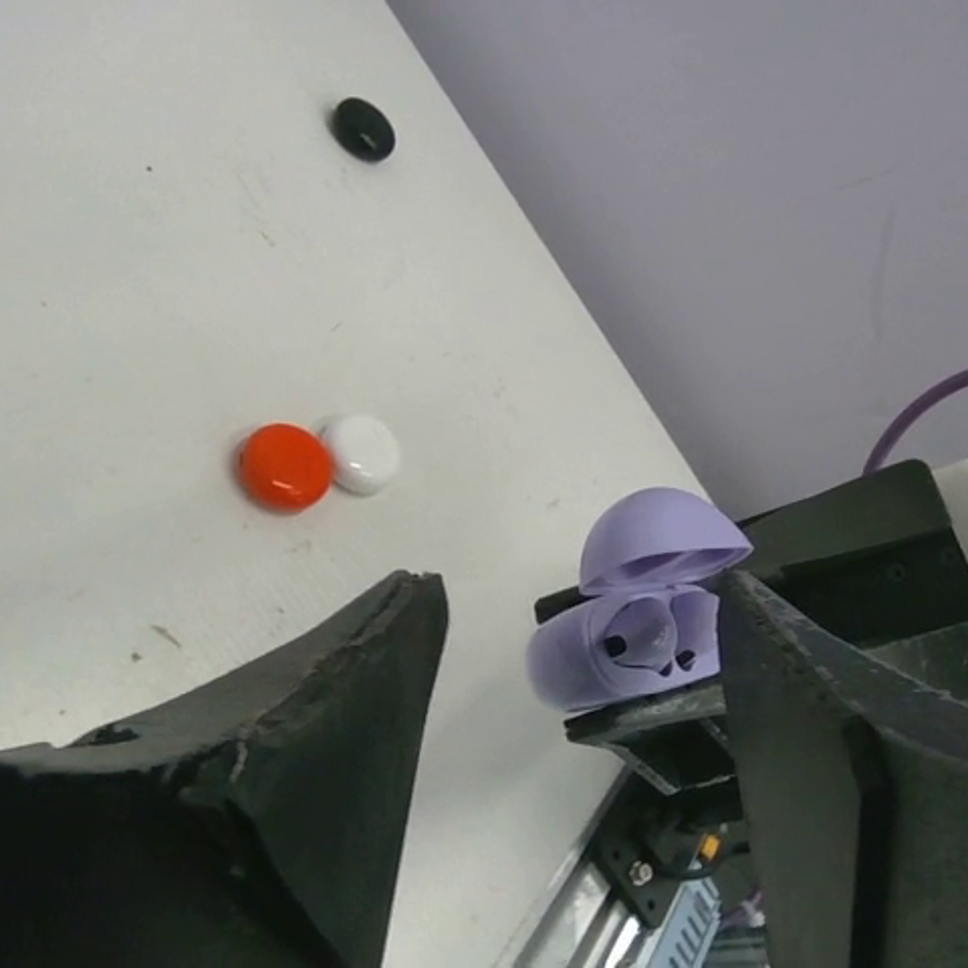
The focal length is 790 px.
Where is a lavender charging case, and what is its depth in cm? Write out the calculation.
Pixel: (642, 640)
Edge pixels: (595, 707), (709, 502)
Size in pixels = √((709 - 595)² + (707 - 502)²) = 235 px
True size ≈ 4.7 cm
Distance from the camera = focal length · true size / size in pixels = 790 · 4.7 / 235 = 15.8 cm
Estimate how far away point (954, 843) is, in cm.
5.3
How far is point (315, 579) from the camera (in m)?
0.423
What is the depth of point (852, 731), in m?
0.076
